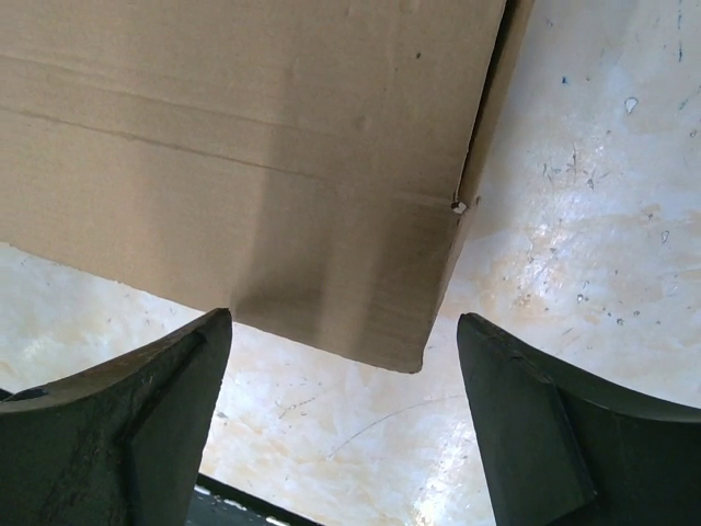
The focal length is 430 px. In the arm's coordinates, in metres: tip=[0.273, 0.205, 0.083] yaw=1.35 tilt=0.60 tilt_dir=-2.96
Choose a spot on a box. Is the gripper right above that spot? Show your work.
Box: pixel (253, 144)
Spot straight below the gripper: (339, 324)
Error right in the picture ~ -0.025 m
Error up in the picture ~ 0.060 m
Picture right, in the arm's axes = (cos(yaw), sin(yaw)) = (cos(1.35), sin(1.35)) = (0.219, 0.976)
Picture up, in the arm's axes = (-sin(yaw), cos(yaw)) = (-0.976, 0.219)
Move = error right * picture right + error up * picture up = -0.025 * (0.219, 0.976) + 0.060 * (-0.976, 0.219) = (-0.064, -0.011) m
Goal = tip + move = (0.273, 0.205) + (-0.064, -0.011) = (0.209, 0.194) m
Length of the move = sqrt((-0.064)**2 + (-0.011)**2) = 0.065 m
Lined up (within 0.02 m)? 0.065 >= 0.02, so no
